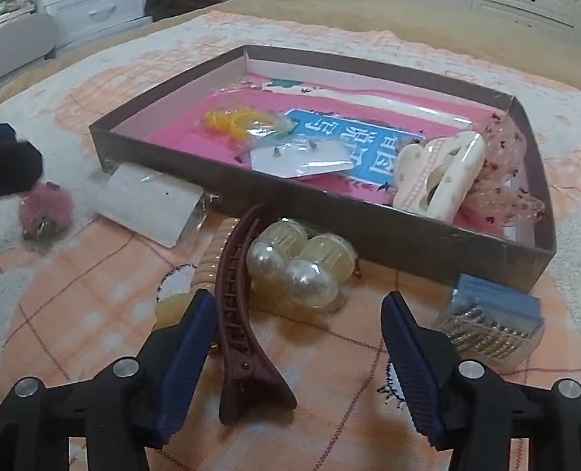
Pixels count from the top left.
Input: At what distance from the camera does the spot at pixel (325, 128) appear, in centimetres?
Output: 27.9 cm.
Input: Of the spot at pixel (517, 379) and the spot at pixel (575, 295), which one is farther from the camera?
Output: The spot at pixel (575, 295).
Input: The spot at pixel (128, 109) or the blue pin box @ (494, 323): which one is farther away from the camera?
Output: The spot at pixel (128, 109).
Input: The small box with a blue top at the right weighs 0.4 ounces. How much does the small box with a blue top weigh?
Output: 0.4 ounces
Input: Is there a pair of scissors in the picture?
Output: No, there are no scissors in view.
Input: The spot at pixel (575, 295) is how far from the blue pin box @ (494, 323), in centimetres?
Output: 8.5 cm.
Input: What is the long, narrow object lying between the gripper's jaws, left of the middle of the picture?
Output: It is a dark red hair clip.
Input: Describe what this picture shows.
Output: Black gripper fingers reach over a patterned cloth scattered with hair accessories and small items, beside a shallow grey tray with a pink and blue inside.
